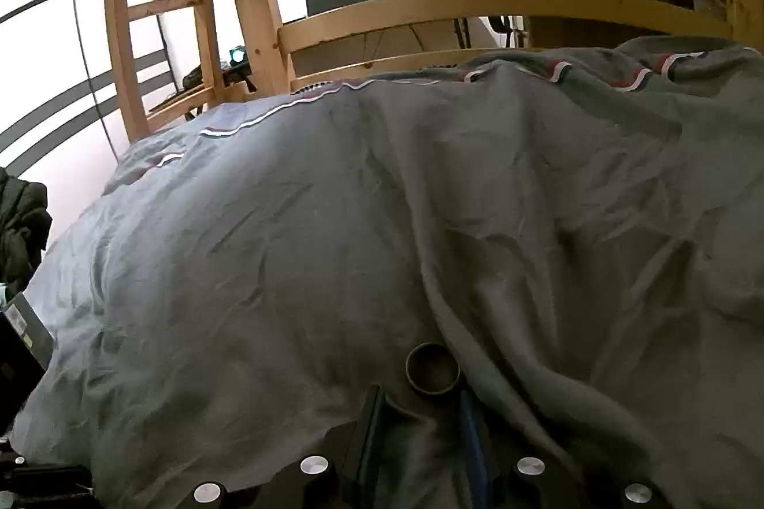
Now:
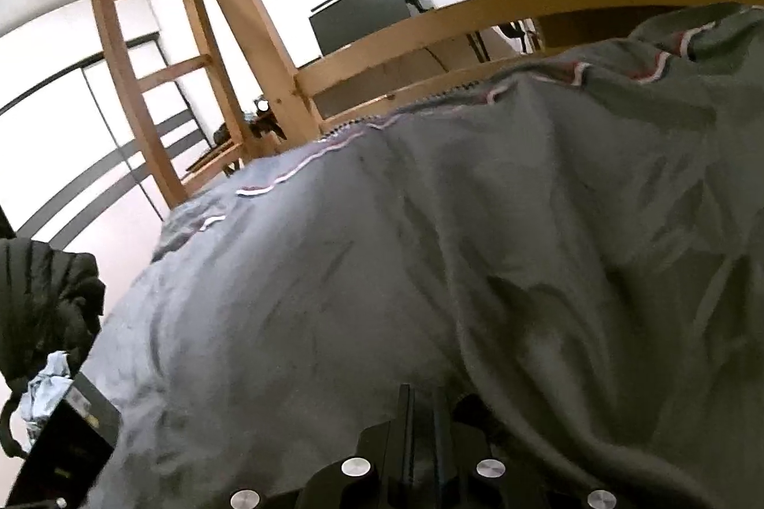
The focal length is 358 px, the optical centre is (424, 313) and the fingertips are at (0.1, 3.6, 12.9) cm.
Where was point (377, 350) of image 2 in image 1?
[325, 279]
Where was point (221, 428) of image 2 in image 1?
[157, 349]
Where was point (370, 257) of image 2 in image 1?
[327, 198]
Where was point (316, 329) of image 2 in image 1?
[265, 257]
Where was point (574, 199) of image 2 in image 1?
[536, 169]
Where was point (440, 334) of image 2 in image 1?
[391, 270]
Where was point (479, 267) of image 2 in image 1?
[438, 217]
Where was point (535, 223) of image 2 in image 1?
[496, 185]
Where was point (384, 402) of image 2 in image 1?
[326, 327]
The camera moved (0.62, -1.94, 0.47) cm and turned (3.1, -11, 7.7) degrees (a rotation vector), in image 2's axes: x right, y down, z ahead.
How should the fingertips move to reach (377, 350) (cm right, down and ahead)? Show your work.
Same point in image 1: (325, 279)
Lens distortion: small
Without the rotation = (325, 279) rotated by (-3.1, 11, -7.7) degrees = (394, 308)
Disparity in y = 308 - 350 = -42 px
Pixels from centre = 308 - 313 = -5 px
Depth = (focal length × move down - pixels from centre × move ahead) / disparity = (358 × (-1.94) - (-5) × 0.47) / (-42) = (-694.52 - (-2.35)) / (-42) = -692.17 / (-42) = 16.5 cm
Right of the camera = (x - centre x) × depth / focal length = (377 - 424) × 16.5 / 358 = -2.2 cm
Down from the camera = (y - centre y) × depth / focal length = (350 - 313) × 16.5 / 358 = 1.7 cm
From the fingertips = (right, down, depth) - fingertips = (-2.2, 1.7, 16.5) - (0.1, 3.6, 12.9) = (-2.3, -1.9, 3.6) cm
Between the fingers? no
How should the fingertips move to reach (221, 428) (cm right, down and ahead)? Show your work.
Same point in image 1: (157, 349)
Lens distortion: too large to triangulate
Estimated depth ≈ 17.5 cm
Right of the camera ≈ -11.7 cm
Down from the camera ≈ 6.7 cm
From the fingertips = (right, down, depth) - fingertips = (-11.7, 6.7, 17.5) - (0.1, 3.6, 12.9) = (-11.8, 3.1, 4.6) cm
Between the fingers? no
